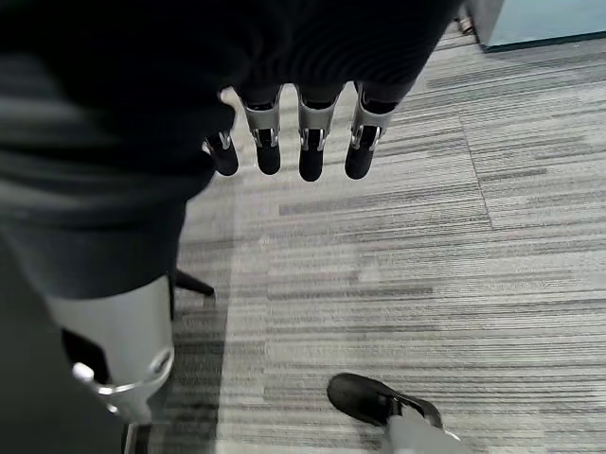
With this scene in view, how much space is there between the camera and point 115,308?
0.071 m

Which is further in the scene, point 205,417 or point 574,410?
point 205,417

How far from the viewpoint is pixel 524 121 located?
24.99 inches

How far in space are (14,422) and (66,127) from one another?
0.324 meters

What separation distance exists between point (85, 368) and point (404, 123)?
0.768 meters

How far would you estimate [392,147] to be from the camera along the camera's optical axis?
2.253 feet

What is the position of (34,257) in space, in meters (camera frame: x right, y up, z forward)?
(-0.053, -0.003, 0.062)

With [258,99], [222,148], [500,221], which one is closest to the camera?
[258,99]

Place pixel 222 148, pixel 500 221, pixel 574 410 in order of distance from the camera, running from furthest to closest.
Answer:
pixel 500 221, pixel 574 410, pixel 222 148

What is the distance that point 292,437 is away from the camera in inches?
21.18

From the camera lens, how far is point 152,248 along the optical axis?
0.235 ft

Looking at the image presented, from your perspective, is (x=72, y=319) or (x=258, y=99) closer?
(x=72, y=319)

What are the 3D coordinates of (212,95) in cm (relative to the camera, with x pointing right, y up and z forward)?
(-1.6, 3.0, 6.2)

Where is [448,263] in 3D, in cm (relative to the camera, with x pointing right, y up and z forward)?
(30.1, -4.2, 56.7)

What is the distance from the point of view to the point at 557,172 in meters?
0.581

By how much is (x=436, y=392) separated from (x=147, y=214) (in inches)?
22.73

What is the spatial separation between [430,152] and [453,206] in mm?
138

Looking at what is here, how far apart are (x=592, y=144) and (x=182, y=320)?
3.001ft

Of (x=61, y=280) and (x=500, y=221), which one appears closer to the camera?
(x=61, y=280)

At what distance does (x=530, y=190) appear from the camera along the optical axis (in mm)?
581

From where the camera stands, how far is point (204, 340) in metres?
0.635

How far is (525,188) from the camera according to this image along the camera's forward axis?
0.584 meters

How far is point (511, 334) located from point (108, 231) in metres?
0.624
